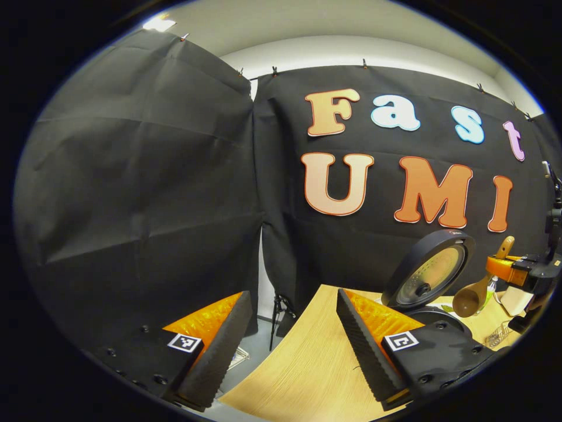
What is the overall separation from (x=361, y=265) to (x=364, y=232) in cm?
19.1

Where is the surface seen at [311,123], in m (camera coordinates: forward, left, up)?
(0.837, -0.146, 0.497)

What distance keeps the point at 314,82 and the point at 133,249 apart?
1.19m

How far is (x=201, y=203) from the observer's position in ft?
2.17

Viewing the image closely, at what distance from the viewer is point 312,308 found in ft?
2.10

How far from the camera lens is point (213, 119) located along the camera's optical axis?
68.9cm

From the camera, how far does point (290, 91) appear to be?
2.856 feet

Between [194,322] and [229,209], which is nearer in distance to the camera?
[194,322]

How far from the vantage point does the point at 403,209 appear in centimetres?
67.1

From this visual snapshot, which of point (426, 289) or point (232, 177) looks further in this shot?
point (232, 177)

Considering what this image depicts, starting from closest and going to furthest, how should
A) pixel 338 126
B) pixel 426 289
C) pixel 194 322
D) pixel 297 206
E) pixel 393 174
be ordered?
pixel 194 322
pixel 426 289
pixel 393 174
pixel 338 126
pixel 297 206

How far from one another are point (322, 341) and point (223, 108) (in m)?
1.14

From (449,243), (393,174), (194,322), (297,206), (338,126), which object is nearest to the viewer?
(194,322)

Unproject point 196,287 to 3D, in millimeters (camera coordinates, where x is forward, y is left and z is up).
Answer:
(618, 332, -333)

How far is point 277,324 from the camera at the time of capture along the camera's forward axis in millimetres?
1270

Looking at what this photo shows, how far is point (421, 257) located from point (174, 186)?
0.70 m

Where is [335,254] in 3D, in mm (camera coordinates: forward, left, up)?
(886, -273, -249)

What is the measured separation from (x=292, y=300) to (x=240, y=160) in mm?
1029

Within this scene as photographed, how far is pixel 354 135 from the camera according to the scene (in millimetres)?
747

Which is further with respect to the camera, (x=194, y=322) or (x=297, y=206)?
(x=297, y=206)

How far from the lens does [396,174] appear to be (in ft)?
2.20

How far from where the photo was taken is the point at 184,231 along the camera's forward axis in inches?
22.81

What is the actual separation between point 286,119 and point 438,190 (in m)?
0.85
